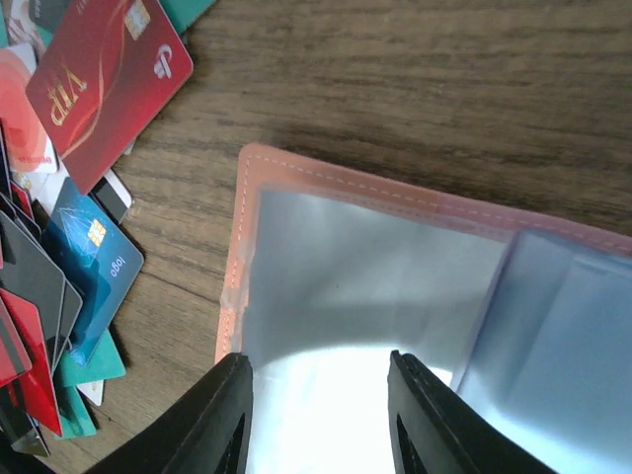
<question>If a ripple spread out evenly in all directions from the camera, which object would it pass second, the thin credit card seen at (32, 392) or the red VIP card seen at (115, 61)?</question>
<answer>The thin credit card</answer>
<question>Someone facing the camera is told to glance toward the blue card seen at (100, 261). With 12 o'clock straight ahead, should they glance nearer 3 o'clock or 9 o'clock?</question>
<answer>3 o'clock</answer>
<question>If paint floods the photo upward from the bottom, does the blue card seen at (100, 261) stay clear of it longer than the red VIP card seen at (115, 61)?</question>
<answer>No</answer>
